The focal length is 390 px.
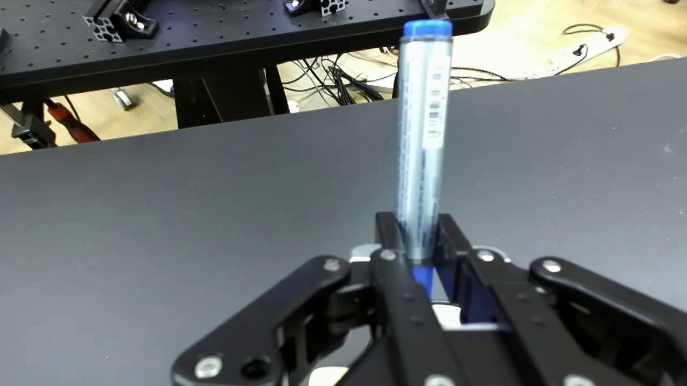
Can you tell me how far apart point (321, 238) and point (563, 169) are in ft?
0.795

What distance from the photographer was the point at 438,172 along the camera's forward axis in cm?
15.3

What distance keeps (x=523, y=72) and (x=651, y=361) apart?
63.49 inches

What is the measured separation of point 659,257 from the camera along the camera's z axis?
0.332 m

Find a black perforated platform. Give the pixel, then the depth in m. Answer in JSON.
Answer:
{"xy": [214, 27], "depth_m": 0.459}

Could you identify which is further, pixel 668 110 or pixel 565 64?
pixel 565 64

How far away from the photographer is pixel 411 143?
0.149 metres

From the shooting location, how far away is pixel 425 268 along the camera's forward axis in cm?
16.3

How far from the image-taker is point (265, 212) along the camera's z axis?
36.9cm

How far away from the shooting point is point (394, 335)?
3.32 inches

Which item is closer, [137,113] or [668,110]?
[668,110]

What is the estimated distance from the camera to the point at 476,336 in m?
0.093

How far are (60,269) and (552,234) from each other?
1.424ft

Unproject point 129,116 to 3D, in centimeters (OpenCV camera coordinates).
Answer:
(-81.6, -29.8, 149.1)

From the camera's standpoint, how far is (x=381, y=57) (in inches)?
60.76

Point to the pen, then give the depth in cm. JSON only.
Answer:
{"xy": [424, 133], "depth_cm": 14.6}

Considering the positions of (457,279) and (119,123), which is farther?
(119,123)

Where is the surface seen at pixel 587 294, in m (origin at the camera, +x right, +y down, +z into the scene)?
(0.066, 0.027, 0.107)

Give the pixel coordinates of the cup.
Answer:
[448, 315]

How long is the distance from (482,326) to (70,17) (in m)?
0.584
